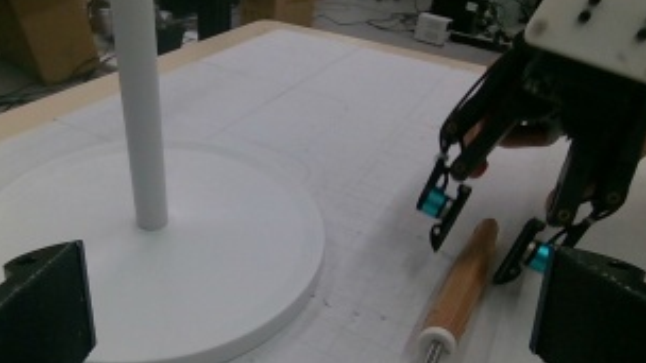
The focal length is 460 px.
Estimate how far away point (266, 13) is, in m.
2.795
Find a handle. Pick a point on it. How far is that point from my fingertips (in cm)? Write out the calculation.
Where the fingertips would meet: pixel (305, 266), depth: about 11.4 cm
Handle: pixel (466, 277), depth: about 24.2 cm
Ahead = object depth - fingertip depth = 24.2 - 11.4 = 12.8 cm
Right of the fingertips: about 9.6 cm
Down from the fingertips: about 1.4 cm
Distance = sqrt(ahead^2 + right^2 + down^2) = sqrt(12.8^2 + 9.6^2 + 1.4^2) = 16.1 cm
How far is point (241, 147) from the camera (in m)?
0.385
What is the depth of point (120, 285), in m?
0.239
